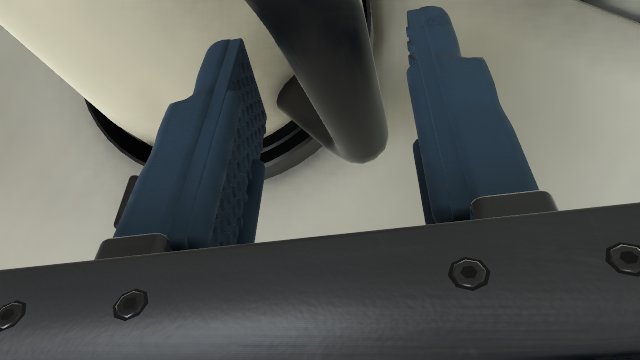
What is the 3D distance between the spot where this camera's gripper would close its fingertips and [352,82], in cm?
1.2

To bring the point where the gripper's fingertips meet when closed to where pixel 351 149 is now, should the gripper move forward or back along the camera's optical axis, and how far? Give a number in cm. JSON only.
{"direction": "forward", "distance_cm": 4.3}

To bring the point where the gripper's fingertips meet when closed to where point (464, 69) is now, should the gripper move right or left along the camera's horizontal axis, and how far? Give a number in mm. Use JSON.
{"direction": "right", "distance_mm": 28}

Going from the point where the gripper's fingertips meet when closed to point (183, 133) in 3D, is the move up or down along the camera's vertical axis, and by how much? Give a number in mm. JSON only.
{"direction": "down", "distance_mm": 23}

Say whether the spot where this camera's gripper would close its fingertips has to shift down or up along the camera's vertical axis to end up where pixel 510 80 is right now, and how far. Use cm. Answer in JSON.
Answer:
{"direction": "up", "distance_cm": 2.3}

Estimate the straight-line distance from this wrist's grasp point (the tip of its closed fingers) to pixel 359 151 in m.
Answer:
0.05

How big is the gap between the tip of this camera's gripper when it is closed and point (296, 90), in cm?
9.1

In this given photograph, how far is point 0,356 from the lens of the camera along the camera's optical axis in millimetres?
65

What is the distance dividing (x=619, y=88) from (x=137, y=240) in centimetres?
27.9

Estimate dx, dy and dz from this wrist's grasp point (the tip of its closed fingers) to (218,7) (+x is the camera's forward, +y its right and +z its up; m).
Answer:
(0.033, -0.039, 0.029)

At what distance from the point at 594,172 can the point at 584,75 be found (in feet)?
0.18

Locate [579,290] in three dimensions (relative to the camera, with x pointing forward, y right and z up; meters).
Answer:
(0.057, 0.029, -0.012)

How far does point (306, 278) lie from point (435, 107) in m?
0.05

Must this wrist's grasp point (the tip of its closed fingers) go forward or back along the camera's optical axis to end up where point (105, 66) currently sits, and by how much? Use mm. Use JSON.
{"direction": "forward", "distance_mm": 44}

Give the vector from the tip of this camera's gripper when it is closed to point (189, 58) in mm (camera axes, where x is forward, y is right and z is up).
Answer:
(47, -53, 14)

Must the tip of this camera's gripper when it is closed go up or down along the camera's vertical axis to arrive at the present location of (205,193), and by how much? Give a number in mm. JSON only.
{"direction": "down", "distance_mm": 35}

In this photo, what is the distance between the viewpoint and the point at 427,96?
0.351 ft

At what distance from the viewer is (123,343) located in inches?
2.49

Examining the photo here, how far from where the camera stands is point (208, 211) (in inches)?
3.76

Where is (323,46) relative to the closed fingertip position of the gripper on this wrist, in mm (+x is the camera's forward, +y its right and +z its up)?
(-29, -2, -1)
